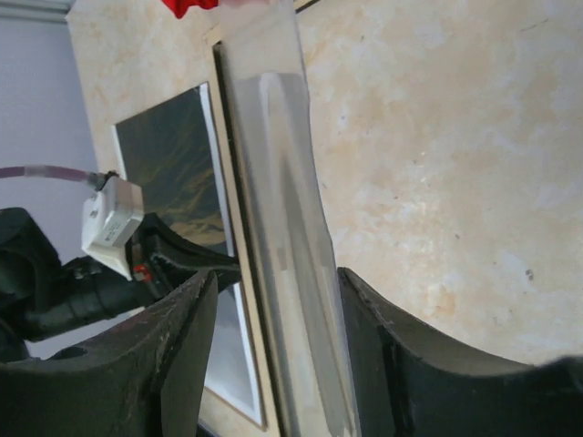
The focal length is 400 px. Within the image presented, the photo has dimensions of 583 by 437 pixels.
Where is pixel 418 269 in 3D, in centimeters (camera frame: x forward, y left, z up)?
(27.0, -8.7, -3.5)

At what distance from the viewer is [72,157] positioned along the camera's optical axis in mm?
762

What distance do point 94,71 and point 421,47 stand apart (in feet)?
1.98

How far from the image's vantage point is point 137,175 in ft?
1.96

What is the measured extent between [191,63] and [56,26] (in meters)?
0.50

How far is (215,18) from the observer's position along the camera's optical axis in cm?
38.0

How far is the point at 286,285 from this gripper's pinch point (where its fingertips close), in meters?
0.24

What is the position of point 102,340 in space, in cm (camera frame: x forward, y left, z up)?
(8.1, 4.0, -2.5)

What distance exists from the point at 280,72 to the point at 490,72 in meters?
0.17

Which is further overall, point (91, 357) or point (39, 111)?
point (39, 111)

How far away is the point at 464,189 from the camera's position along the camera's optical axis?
0.24 metres

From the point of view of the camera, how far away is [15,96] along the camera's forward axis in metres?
0.70

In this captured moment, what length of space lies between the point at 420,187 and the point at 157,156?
387 mm

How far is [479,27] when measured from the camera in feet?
0.69

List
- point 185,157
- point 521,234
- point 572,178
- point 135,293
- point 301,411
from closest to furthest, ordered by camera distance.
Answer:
point 572,178, point 521,234, point 135,293, point 301,411, point 185,157

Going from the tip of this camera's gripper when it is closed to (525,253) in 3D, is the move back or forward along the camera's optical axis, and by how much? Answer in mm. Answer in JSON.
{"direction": "forward", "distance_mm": 69}

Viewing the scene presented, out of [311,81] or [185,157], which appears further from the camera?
[185,157]

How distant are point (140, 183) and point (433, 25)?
483mm

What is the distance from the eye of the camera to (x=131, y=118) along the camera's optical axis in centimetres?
57.0

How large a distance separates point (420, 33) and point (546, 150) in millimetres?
99

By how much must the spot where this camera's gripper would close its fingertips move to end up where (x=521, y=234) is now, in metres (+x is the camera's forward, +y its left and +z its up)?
(0.068, -0.133, 0.013)

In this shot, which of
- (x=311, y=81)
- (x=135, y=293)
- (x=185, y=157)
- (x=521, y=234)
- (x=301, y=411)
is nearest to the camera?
(x=521, y=234)

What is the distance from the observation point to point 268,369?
433 millimetres

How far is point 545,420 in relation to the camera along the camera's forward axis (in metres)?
0.04

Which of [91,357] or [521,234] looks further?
[521,234]

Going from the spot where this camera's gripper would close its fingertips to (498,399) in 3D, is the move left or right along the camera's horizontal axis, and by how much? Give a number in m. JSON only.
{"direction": "right", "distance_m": 0.029}

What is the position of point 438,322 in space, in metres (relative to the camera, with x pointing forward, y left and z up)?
(0.267, -0.100, -0.071)
